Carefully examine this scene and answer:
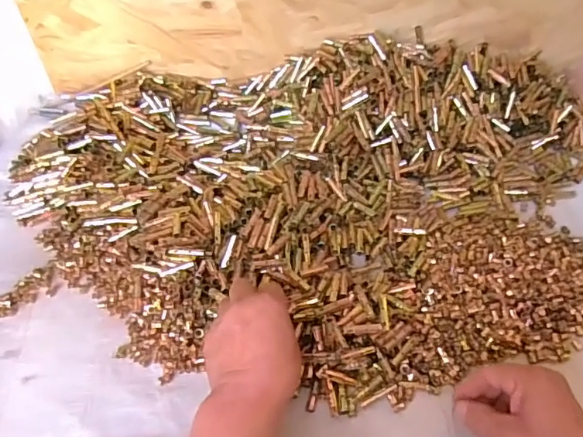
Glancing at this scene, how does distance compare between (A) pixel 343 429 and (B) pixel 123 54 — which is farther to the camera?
(B) pixel 123 54

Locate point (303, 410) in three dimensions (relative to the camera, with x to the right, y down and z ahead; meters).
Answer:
(0.013, 0.183, 0.470)

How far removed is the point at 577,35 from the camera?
0.727 meters

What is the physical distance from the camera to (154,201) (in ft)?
2.045

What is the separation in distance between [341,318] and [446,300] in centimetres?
12.0

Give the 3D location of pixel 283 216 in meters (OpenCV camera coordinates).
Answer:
(-0.008, -0.003, 0.593)

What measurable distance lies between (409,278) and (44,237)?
1.490ft

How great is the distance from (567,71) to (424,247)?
0.435 m

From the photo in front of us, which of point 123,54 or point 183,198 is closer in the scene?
point 183,198

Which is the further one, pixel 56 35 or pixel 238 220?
pixel 56 35

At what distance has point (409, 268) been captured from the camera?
1.884 feet

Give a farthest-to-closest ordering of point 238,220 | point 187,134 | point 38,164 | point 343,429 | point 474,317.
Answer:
1. point 187,134
2. point 38,164
3. point 238,220
4. point 474,317
5. point 343,429

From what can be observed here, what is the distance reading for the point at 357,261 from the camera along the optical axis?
1.935 feet

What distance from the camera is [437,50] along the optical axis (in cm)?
73.1

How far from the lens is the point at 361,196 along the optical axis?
644 mm

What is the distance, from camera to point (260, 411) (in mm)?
376

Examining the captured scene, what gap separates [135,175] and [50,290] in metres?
0.172

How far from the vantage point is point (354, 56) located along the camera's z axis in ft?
2.316

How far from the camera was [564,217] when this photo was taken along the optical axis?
2.111 ft

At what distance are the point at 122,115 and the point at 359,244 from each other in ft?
1.307

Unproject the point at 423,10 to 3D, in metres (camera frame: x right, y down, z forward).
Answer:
(0.193, -0.303, 0.703)

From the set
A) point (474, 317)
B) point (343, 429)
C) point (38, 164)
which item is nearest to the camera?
point (343, 429)

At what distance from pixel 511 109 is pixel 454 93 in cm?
9.9
